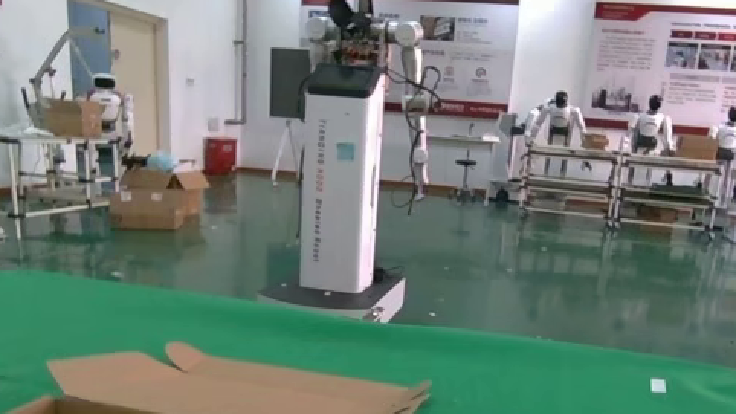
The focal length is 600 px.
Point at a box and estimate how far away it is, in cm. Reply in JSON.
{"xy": [154, 199], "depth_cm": 476.8}
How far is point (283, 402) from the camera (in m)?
0.57
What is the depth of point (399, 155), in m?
6.49
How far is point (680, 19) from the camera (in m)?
6.04
